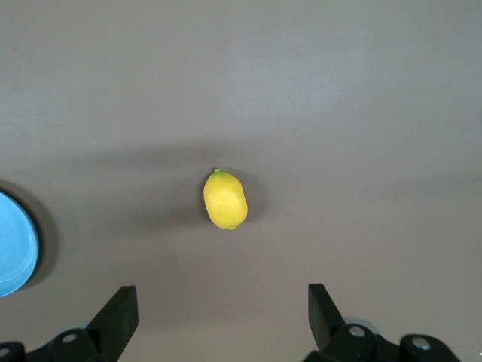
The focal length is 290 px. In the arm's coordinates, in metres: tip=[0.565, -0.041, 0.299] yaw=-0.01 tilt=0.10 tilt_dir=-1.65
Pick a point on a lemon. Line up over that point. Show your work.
Lemon: pixel (224, 200)
Spot straight below the gripper: (234, 185)
Offset right in the image ≈ -0.015 m
Offset up in the image ≈ -0.019 m
Image right, in the arm's axes = (cos(yaw), sin(yaw)) = (cos(-0.01), sin(-0.01)) = (1.000, -0.010)
Image up, in the arm's axes = (-sin(yaw), cos(yaw)) = (0.010, 1.000)
Move = offset right × image right + offset up × image up = -0.015 × (1.000, -0.010) + (-0.019) × (0.010, 1.000) = (-0.015, -0.019) m
New position = tip + move = (0.565, -0.041) + (-0.015, -0.019) = (0.550, -0.060) m
Length of the move = √((-0.015)² + (-0.019)²) = 0.024 m
Lined up before moving (within 0.02 m)? 0.024 ≥ 0.02, so no
